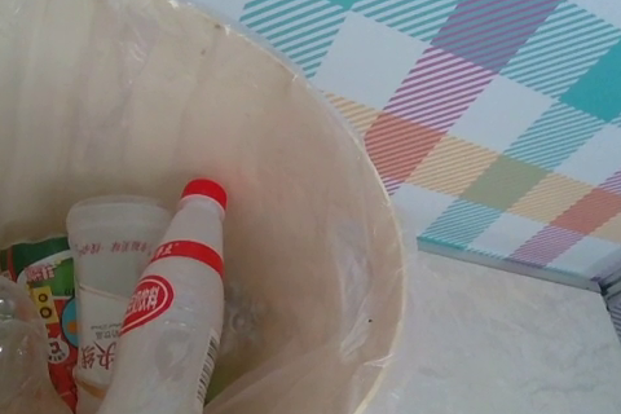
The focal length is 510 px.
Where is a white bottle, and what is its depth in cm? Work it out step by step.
Location: (162, 379)
Endpoints: (121, 333), (216, 349)
Span in the image = √((216 − 121)² + (349 − 333)²) = 96 px
Physical span ≈ 5.1 cm
Depth = focal length × physical span ÷ span in the image = 510 × 5.1 ÷ 96 = 27.1 cm
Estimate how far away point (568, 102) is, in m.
0.563
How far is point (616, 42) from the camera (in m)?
0.500
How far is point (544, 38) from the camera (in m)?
0.491
